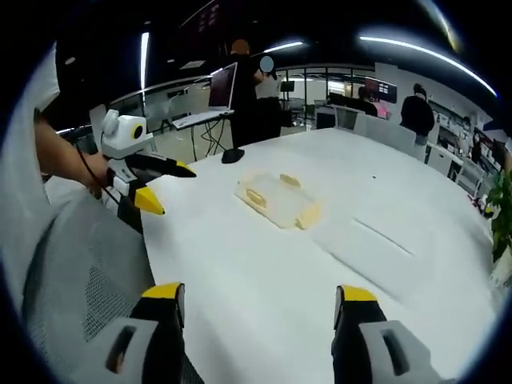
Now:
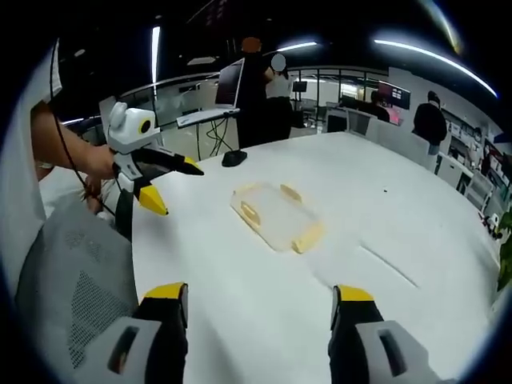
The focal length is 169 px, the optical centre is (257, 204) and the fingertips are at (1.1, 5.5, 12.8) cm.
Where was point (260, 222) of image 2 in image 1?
[265, 205]
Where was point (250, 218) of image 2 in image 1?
[256, 202]
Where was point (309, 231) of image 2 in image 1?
[310, 211]
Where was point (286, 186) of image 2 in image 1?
[286, 175]
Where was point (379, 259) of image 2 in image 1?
[374, 233]
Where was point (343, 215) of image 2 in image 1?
[338, 198]
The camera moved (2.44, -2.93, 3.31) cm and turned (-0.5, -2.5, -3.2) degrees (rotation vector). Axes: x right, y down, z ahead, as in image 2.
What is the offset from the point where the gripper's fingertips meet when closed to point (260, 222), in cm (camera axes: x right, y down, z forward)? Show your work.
Match in image 1: (265, 205)
Lens distortion: small
Without the rotation = (265, 205) rotated by (0.5, 2.5, 3.2) degrees = (272, 204)
Parallax in y = 204 - 222 = -18 px
Pixels from centre = 204 - 204 = 0 px
Depth = (focal length * move down - pixels from centre * move ahead) / parallax = (169 * (-2.93) - 0 * 3.31) / (-18) = (-495.17 - 0) / (-18) = -495.17 / (-18) = 27.5 cm
Right of the camera = (x - centre x) * depth / focal length = (260 - 257) * 27.5 / 169 = 0.5 cm
Down from the camera = (y - centre y) * depth / focal length = (222 - 204) * 27.5 / 169 = 2.9 cm
From the fingertips = (right, down, depth) - fingertips = (0.5, 2.9, 27.5) - (1.1, 5.5, 12.8) = (-0.6, -2.6, 14.7) cm
Between the fingers? no
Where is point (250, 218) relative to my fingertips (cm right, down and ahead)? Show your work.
Match in image 1: (256, 202)
Lens distortion: small
Without the rotation = (256, 202) rotated by (0.5, 2.5, 3.2) degrees = (264, 201)
Parallax in y = 201 - 218 = -17 px
Pixels from centre = 201 - 204 = -3 px
Depth = (focal length * move down - pixels from centre * move ahead) / parallax = (169 * (-2.93) - (-3) * 3.31) / (-17) = (-495.17 - (-9.93)) / (-17) = -485.24 / (-17) = 28.5 cm
Right of the camera = (x - centre x) * depth / focal length = (250 - 257) * 28.5 / 169 = -1.2 cm
Down from the camera = (y - centre y) * depth / focal length = (218 - 204) * 28.5 / 169 = 2.4 cm
From the fingertips = (right, down, depth) - fingertips = (-1.2, 2.4, 28.5) - (1.1, 5.5, 12.8) = (-2.3, -3.1, 15.7) cm
Between the fingers? no
